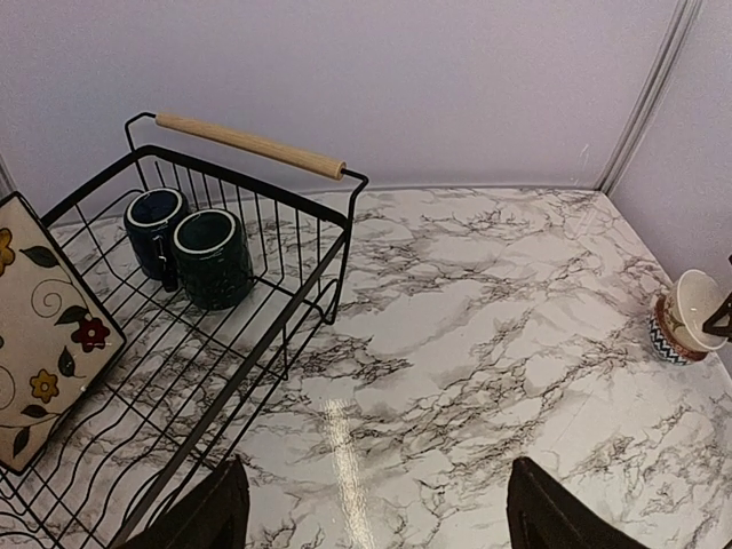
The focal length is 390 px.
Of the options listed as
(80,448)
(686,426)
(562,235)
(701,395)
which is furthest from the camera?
(562,235)

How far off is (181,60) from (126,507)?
20.87 inches

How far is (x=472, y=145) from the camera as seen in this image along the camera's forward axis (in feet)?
2.064

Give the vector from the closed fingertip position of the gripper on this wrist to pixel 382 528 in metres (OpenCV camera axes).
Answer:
(0.008, 0.177, 0.217)

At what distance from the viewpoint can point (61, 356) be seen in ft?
1.021

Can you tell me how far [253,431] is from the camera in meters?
0.359

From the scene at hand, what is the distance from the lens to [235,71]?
1.461ft

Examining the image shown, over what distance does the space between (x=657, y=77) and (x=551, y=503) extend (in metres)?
0.838

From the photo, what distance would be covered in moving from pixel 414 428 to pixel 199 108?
0.499 meters

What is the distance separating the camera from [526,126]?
0.618 meters

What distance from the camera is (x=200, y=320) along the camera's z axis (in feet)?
1.424

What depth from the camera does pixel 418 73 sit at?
50.9cm

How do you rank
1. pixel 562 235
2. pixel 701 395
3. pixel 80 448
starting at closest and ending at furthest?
pixel 80 448 < pixel 701 395 < pixel 562 235

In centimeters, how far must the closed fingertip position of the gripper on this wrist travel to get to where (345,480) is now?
28.3

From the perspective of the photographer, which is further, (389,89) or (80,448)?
(389,89)

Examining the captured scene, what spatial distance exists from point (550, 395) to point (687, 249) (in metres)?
0.469

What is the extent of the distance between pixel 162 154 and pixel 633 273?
751 mm

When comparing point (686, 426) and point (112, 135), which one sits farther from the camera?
point (112, 135)

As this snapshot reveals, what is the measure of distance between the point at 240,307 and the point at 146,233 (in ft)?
0.477

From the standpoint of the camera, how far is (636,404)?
415 millimetres

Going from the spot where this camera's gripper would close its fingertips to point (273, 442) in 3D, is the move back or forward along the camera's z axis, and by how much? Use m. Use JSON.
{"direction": "forward", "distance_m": 0.262}

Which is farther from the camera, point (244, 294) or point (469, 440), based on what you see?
point (244, 294)

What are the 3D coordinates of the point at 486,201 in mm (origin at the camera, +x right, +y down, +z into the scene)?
(199, -141, 650)

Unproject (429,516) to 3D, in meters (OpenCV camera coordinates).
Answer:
(0.054, 0.224, 0.321)

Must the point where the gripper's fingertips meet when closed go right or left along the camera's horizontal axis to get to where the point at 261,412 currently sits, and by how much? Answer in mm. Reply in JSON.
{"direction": "left", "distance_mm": 117}

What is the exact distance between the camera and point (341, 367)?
418 mm

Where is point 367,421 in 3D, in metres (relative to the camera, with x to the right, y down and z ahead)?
(-0.006, 0.144, 0.381)
